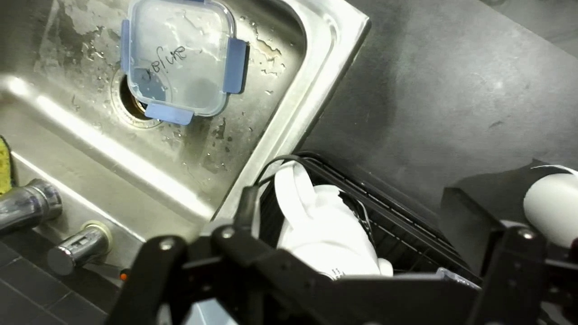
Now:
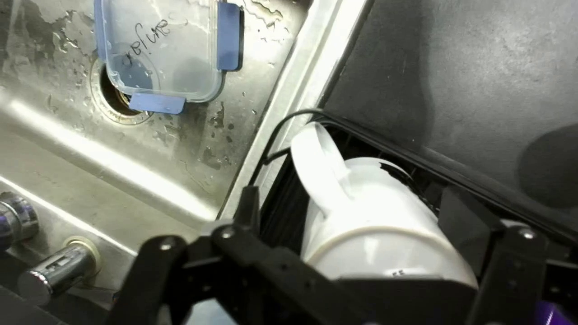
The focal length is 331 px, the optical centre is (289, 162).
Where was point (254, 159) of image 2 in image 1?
[247, 174]
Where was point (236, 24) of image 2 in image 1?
[242, 56]
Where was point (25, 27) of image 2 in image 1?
[58, 35]
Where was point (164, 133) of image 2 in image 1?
[172, 138]
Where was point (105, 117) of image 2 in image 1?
[121, 119]
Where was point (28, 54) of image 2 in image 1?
[58, 58]
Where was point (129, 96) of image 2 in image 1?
[144, 105]
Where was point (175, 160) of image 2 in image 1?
[179, 162]
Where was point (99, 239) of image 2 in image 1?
[113, 225]
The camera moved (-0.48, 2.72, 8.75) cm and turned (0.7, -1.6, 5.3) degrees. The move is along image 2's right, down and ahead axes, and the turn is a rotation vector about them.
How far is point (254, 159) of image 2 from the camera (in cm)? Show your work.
Match in image 1: (247, 174)
Lens distortion: small
With the camera's turn undone = (247, 174) rotated by (-0.7, 1.6, -5.3) degrees = (258, 181)
Shift in y = 181 - 159 = 22 px
Pixels from centre = 181 - 162 = 19 px
Depth = (focal length × move down - pixels from centre × move ahead) / shift = (331 × 2.72 - 19 × 8.75) / 22 = (900.32 - 166.25) / 22 = 734.07 / 22 = 33.4 cm
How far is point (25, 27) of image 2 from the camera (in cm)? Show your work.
Match in image 1: (58, 35)
Lens distortion: small
With the camera's turn undone = (58, 35) rotated by (-0.7, 1.6, -5.3) degrees = (62, 63)
Shift in x = 62 - 25 = 37 px
Pixels from centre = 62 - 289 = -227 px
Depth = (focal length × move right - pixels from centre × move ahead) / shift = (331 × (-0.48) - (-227) × 8.75) / 37 = (-158.88 - (-1986.25)) / 37 = 1827.37 / 37 = 49.4 cm
